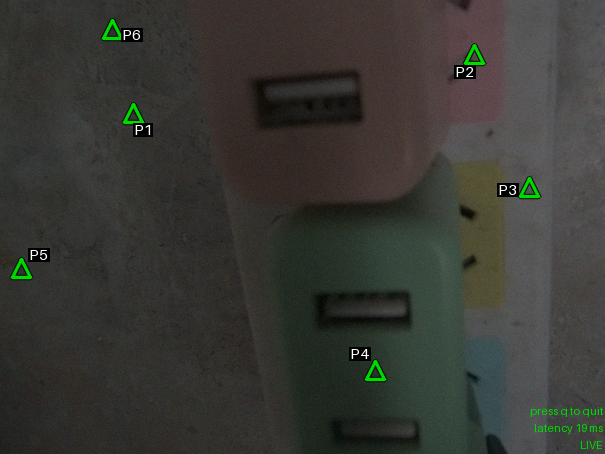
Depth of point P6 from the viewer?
13.5 cm
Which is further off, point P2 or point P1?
point P1
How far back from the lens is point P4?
5.6 cm
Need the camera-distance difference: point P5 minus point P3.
9.3 cm
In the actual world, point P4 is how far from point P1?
11.6 cm
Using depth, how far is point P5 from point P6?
8.9 cm
